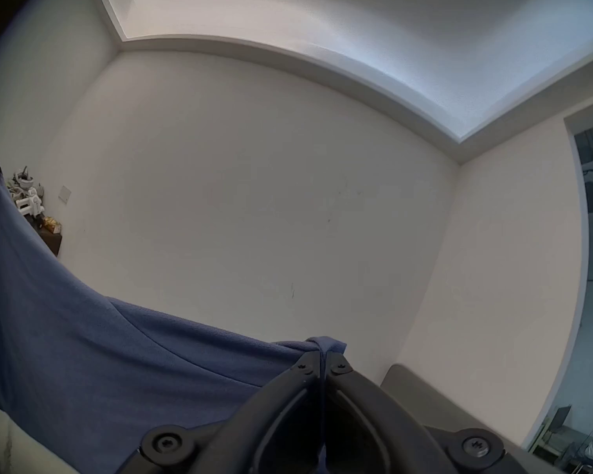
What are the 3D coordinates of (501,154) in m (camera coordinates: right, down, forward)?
(1.101, -0.506, 0.813)

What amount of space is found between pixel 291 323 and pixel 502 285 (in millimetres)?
955

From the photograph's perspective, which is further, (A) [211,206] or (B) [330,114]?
(B) [330,114]

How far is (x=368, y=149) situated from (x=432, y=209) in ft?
1.694

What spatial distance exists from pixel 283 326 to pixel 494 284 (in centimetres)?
96.6

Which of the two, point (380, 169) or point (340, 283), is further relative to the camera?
point (380, 169)

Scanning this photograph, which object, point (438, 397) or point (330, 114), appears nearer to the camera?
point (438, 397)

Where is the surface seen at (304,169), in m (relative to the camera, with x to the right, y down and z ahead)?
(0.037, -0.352, 1.127)

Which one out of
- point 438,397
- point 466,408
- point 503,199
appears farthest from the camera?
point 503,199

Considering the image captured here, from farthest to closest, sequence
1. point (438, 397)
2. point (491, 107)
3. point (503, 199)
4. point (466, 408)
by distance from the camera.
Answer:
point (491, 107)
point (503, 199)
point (438, 397)
point (466, 408)

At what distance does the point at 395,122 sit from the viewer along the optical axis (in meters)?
1.221

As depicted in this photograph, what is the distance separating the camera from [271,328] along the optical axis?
100.2 centimetres

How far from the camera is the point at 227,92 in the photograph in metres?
1.184

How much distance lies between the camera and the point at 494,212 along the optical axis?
0.773 metres

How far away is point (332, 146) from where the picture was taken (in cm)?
116.0

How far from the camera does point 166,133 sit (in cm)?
112.2

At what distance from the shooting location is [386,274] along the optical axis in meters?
1.070

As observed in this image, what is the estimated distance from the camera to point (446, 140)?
1.117 m

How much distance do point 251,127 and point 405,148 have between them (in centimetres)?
92.0

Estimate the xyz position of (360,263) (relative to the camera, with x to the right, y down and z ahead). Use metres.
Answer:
(0.321, 0.128, 1.071)

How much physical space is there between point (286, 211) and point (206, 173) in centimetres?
47.7

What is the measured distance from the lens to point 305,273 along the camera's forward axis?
1.050 m

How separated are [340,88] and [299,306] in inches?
51.61
